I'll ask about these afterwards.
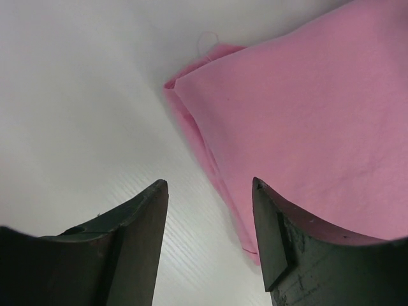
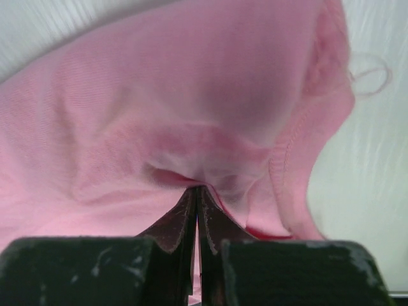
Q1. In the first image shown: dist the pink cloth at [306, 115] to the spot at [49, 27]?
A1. That's roughly 222 millimetres.

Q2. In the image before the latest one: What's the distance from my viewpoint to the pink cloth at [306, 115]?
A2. 214 millimetres or so.

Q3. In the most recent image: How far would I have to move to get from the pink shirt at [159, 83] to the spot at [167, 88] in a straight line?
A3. Roughly 4 millimetres.

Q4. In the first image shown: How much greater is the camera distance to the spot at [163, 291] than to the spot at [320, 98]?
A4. 45 millimetres farther.

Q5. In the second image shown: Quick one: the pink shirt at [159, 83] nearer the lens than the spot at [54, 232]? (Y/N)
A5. Y

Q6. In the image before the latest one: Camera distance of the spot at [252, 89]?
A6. The spot at [252, 89] sits about 208 millimetres away.

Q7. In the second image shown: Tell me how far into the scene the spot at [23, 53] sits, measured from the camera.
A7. 93 millimetres, roughly.

